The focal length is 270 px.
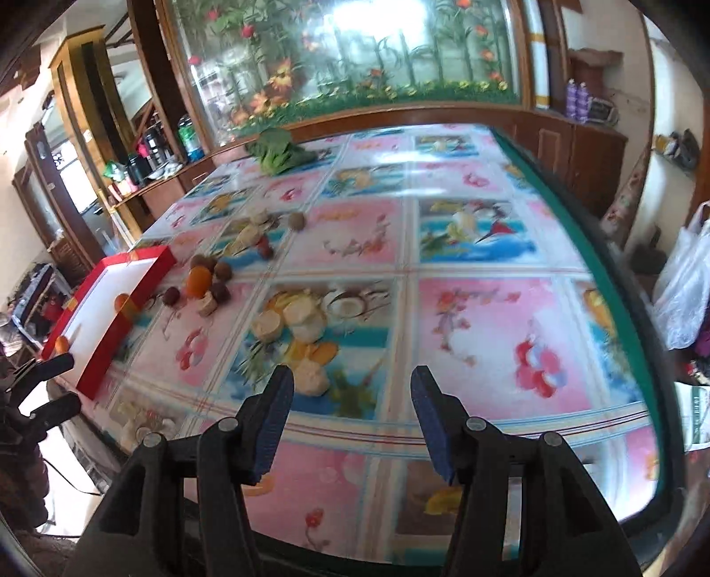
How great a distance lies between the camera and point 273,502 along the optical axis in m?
0.123

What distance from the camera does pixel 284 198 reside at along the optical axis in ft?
1.350

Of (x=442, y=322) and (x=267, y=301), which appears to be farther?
(x=267, y=301)

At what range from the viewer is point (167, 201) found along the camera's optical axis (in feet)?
4.496

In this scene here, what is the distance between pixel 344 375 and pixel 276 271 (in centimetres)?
14.7

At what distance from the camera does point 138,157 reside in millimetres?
1201

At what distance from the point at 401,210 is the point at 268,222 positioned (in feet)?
0.598

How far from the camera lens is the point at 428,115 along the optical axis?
1.021m

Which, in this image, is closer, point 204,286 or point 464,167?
point 204,286

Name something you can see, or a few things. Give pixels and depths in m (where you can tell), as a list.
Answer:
- glossy patterned tablecloth (466, 248): 0.244 m
- tray (147, 283): 0.299 m
- loose orange (199, 281): 0.257 m
- white plastic bag (684, 283)

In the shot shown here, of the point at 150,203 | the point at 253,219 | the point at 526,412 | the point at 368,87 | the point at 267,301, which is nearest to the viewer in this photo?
the point at 526,412

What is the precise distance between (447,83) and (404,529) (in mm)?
1500

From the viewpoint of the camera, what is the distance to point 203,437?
0.066m

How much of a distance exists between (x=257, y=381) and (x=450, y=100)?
139.4cm

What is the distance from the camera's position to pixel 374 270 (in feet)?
0.811

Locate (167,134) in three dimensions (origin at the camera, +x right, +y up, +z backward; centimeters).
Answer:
(-113.4, 102.0, -116.8)

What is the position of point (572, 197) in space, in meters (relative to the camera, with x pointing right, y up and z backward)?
(0.296, 0.138, -0.259)

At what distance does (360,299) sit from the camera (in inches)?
8.90
